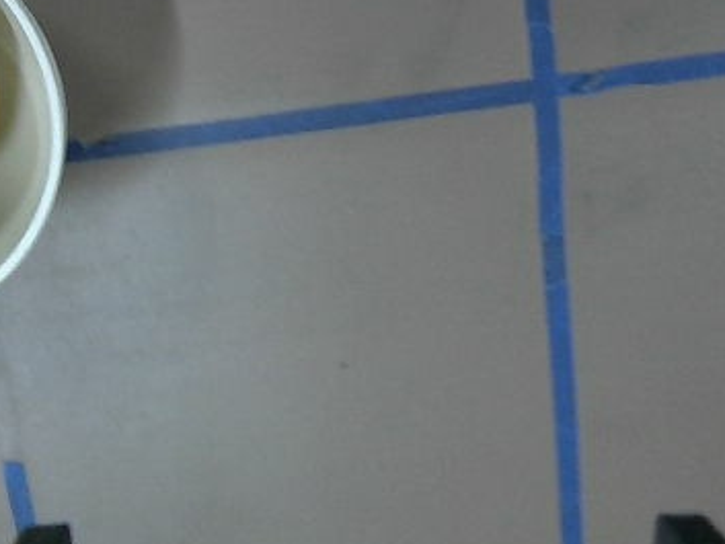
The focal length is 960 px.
farther from viewpoint point 87,284 vs point 670,526 = point 87,284
point 249,177 distance from lens = 39.0 centimetres
camera range to point 333,97 = 38.1 centimetres
point 613,378 depth value = 42.5 centimetres
